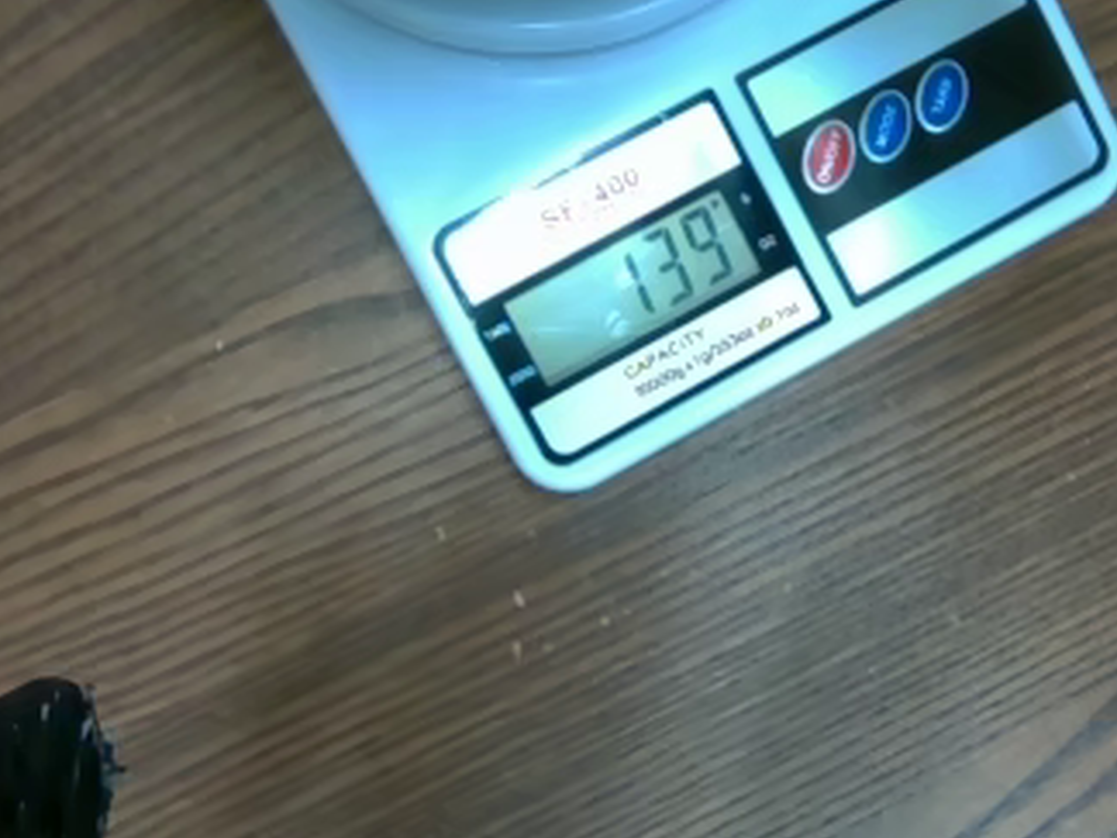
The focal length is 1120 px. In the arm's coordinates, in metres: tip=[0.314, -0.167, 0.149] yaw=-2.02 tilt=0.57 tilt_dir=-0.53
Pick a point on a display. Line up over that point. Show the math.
Display: pixel (673, 263)
Going straight down, the gripper lands at: (610, 584)
Offset right in the picture ≈ 0.013 m
Offset up in the picture ≈ 0.068 m
Picture right, in the arm's axes = (cos(yaw), sin(yaw)) = (cos(-2.02), sin(-2.02)) = (-0.434, -0.901)
Picture up, in the arm's axes = (-sin(yaw), cos(yaw)) = (0.901, -0.434)
Move = offset right · picture right + offset up · picture up = 0.013 · (-0.434, -0.901) + 0.068 · (0.901, -0.434) = (0.056, -0.041) m
New position = tip + move = (0.314, -0.167) + (0.056, -0.041) = (0.370, -0.208) m
Distance to move = √(0.056² + (-0.041)²) = 0.069 m
Lined up before moving (within 0.02 m)? 0.069 ≥ 0.02, so no
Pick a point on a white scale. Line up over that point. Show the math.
White scale: pixel (705, 143)
Going straight down, the gripper lands at: (610, 584)
Offset right in the picture ≈ 0.018 m
Offset up in the picture ≈ 0.094 m
Picture right, in the arm's axes = (cos(yaw), sin(yaw)) = (cos(-2.02), sin(-2.02)) = (-0.434, -0.901)
Picture up, in the arm's axes = (-sin(yaw), cos(yaw)) = (0.901, -0.434)
Move = offset right · picture right + offset up · picture up = 0.018 · (-0.434, -0.901) + 0.094 · (0.901, -0.434) = (0.077, -0.057) m
New position = tip + move = (0.314, -0.167) + (0.077, -0.057) = (0.391, -0.224) m
Distance to move = √(0.077² + (-0.057)²) = 0.096 m
Lined up before moving (within 0.02 m)? 0.096 ≥ 0.02, so no
